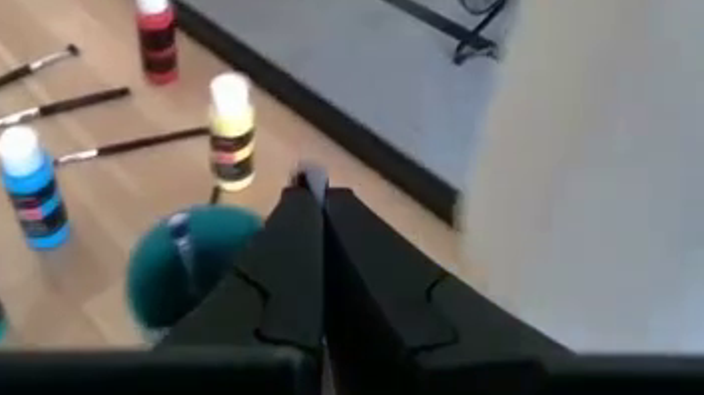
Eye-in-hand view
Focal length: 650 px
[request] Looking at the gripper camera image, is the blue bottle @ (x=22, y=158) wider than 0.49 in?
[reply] yes
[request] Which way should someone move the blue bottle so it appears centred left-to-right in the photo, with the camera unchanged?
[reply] right
